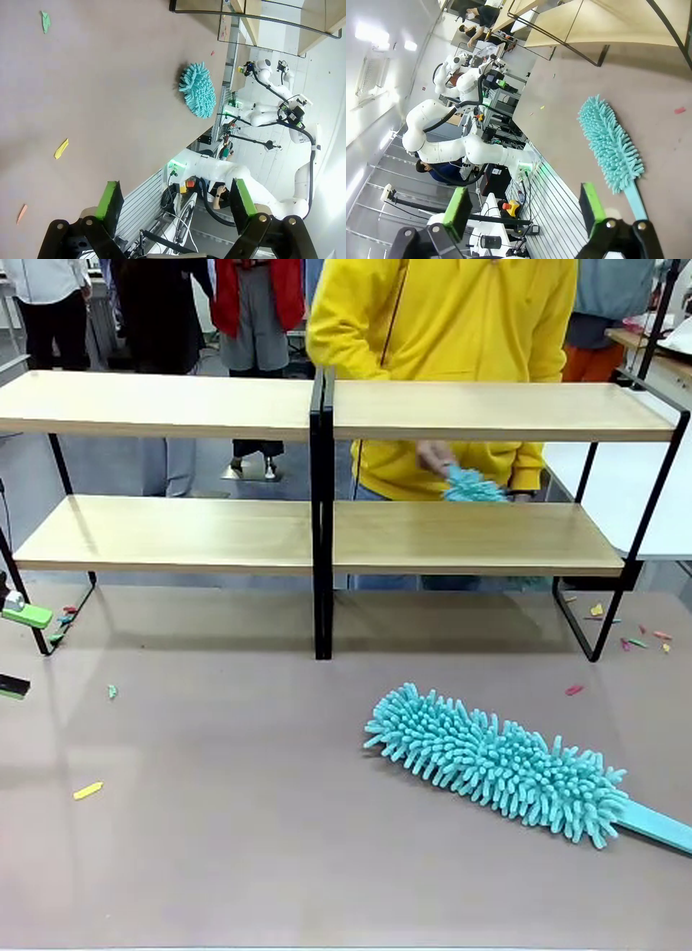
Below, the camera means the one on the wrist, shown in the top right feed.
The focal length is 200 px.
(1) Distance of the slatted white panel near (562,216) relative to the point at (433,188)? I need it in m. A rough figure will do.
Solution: That's roughly 4.28 m.
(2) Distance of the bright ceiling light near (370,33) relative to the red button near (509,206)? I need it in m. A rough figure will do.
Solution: That's roughly 2.98 m.
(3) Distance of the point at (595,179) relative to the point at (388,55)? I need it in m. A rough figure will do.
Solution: That's roughly 3.95 m.
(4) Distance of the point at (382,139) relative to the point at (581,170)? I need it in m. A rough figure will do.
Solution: That's roughly 5.06 m.
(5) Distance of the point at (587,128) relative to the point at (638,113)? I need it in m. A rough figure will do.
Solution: That's roughly 0.17 m.
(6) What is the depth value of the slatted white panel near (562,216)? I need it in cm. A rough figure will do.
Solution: I'd estimate 77 cm.
